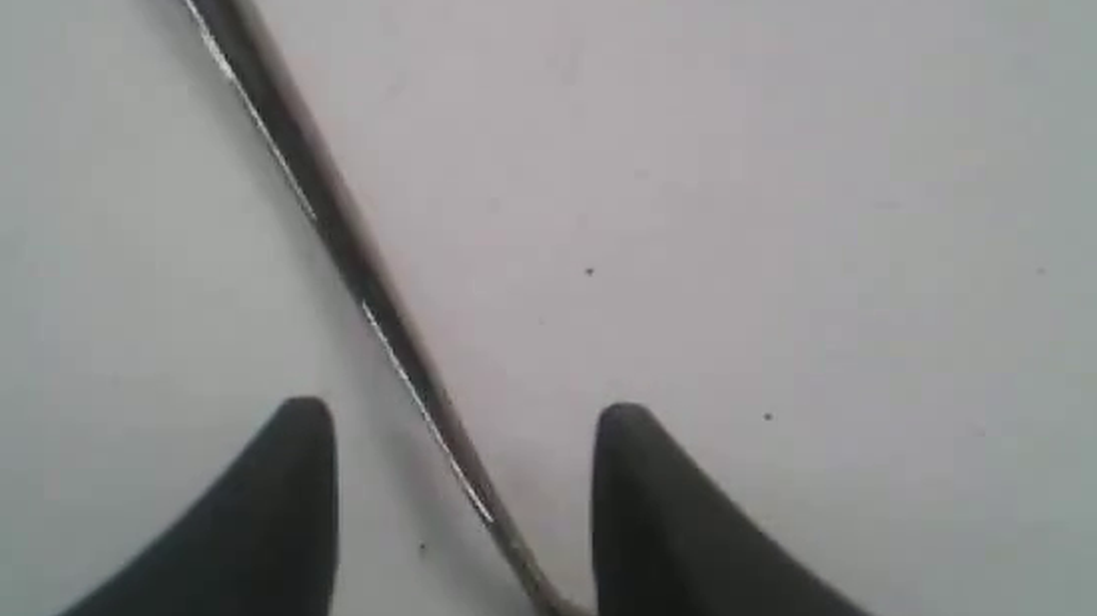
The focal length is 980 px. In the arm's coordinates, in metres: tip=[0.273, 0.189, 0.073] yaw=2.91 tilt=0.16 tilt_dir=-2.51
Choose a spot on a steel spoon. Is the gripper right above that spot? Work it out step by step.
Steel spoon: at (318, 180)
Spot straight below the gripper: (423, 343)
Error right in the picture ≈ -0.021 m
Error up in the picture ≈ 0.031 m
Picture right, in the arm's axes = (cos(yaw), sin(yaw)) = (cos(2.91), sin(2.91)) = (-0.973, 0.230)
Picture up, in the arm's axes = (-sin(yaw), cos(yaw)) = (-0.230, -0.973)
Move = error right × picture right + error up × picture up = -0.021 × (-0.973, 0.230) + 0.031 × (-0.230, -0.973) = (0.013, -0.035) m
Target = tip + move = (0.273, 0.189) + (0.013, -0.035) = (0.286, 0.154) m
Length of the move = √(0.013² + (-0.035)²) = 0.037 m
Lined up (within 0.02 m)? 0.037 ≥ 0.02, so no
